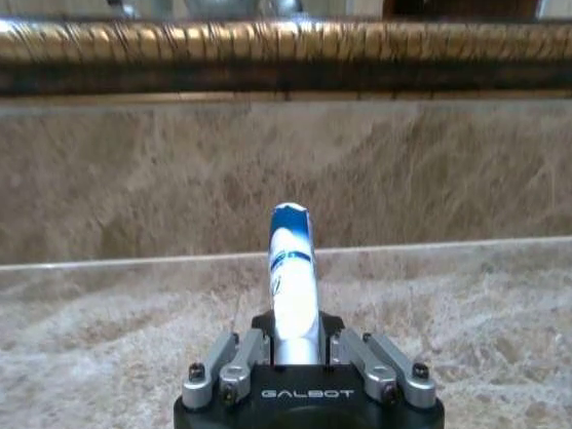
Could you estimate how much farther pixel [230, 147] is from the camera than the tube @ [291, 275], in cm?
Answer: 11.0 cm
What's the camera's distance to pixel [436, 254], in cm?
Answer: 36.7 cm
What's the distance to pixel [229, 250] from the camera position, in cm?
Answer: 35.7 cm
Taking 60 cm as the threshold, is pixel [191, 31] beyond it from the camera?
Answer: no
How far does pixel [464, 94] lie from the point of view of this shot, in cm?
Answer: 34.1 cm
